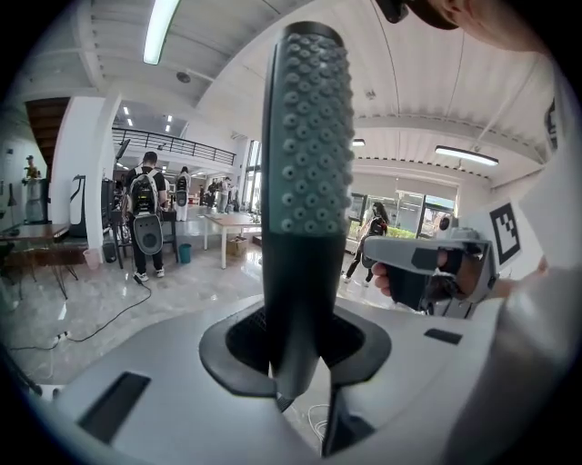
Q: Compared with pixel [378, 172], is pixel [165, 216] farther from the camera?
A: No.
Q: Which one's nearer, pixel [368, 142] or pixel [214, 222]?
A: Pixel [214, 222].
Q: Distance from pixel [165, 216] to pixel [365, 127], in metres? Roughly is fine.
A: Approx. 3.4m.
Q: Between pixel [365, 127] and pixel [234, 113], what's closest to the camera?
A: Pixel [365, 127].
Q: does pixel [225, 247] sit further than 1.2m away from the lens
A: Yes.
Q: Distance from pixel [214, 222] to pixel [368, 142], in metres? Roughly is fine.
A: Approx. 3.6m.
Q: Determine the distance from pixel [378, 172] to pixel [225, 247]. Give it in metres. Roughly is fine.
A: Approx. 4.4m.
